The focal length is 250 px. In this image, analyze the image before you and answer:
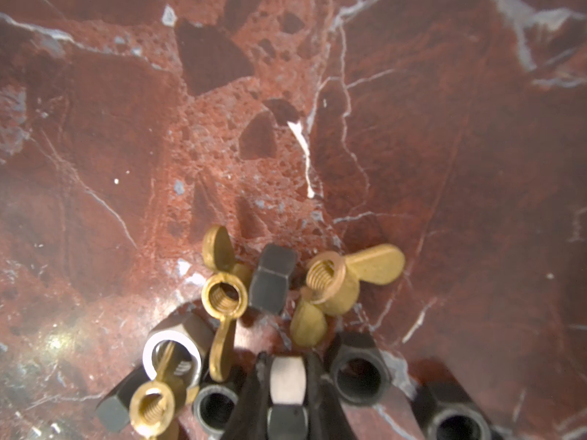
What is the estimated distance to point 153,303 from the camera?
0.339 ft

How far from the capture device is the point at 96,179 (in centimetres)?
10.0

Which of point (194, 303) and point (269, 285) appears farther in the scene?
point (194, 303)

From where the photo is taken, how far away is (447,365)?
9.6 cm

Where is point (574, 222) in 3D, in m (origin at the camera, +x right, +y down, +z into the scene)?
(0.095, 0.001, 0.087)

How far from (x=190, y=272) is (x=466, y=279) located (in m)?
0.106

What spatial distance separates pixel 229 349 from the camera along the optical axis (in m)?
0.088

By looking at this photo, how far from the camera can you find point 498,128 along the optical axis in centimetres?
8.5

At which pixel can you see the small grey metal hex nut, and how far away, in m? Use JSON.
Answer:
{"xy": [286, 381], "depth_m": 0.079}

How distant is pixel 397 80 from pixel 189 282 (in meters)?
0.106

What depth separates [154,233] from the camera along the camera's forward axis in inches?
3.94

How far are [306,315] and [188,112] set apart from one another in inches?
3.27

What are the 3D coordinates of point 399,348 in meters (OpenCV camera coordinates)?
(0.041, 0.046, 0.097)

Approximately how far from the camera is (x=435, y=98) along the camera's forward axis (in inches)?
3.39

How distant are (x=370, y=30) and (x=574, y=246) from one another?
9.8cm

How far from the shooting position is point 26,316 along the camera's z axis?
109mm
